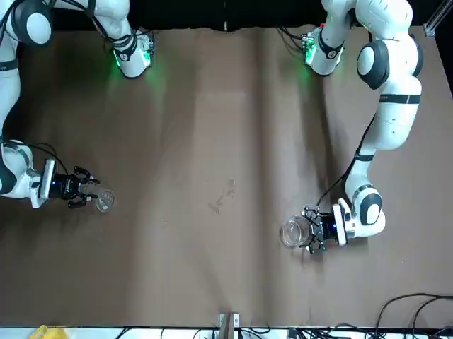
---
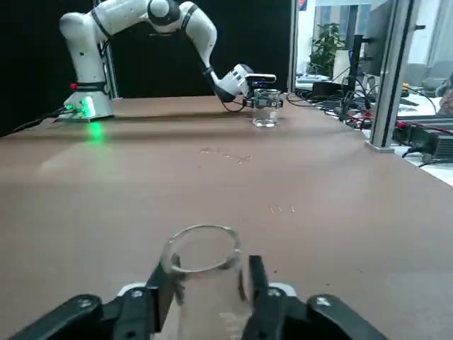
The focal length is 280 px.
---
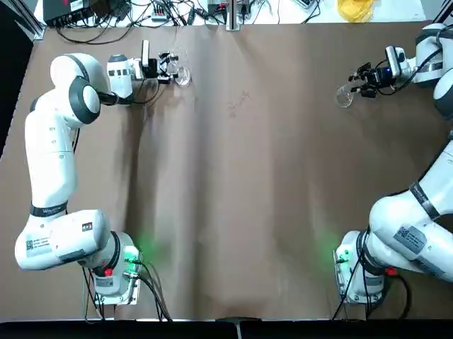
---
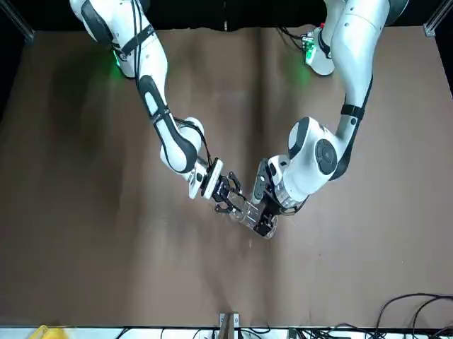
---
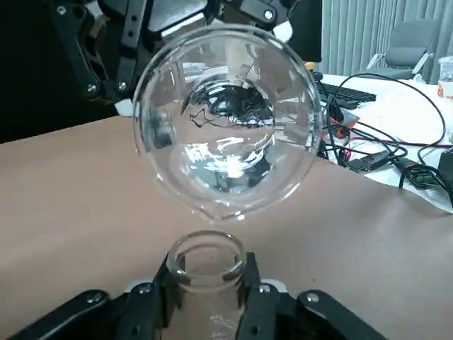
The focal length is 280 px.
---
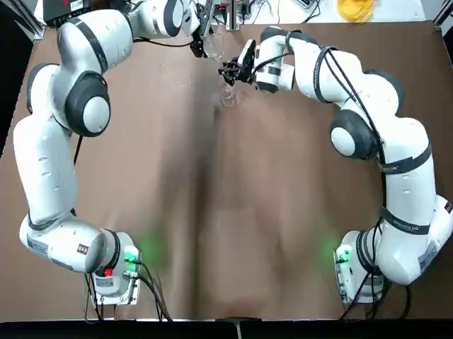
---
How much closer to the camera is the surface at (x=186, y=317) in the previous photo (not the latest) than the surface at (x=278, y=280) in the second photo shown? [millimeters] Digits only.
165

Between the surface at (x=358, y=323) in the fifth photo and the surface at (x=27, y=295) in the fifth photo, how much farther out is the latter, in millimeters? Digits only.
247

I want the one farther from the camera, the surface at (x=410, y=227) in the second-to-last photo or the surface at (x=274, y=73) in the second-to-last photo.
surface at (x=410, y=227) in the second-to-last photo

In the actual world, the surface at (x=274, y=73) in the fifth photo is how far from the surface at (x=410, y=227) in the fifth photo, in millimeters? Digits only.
285

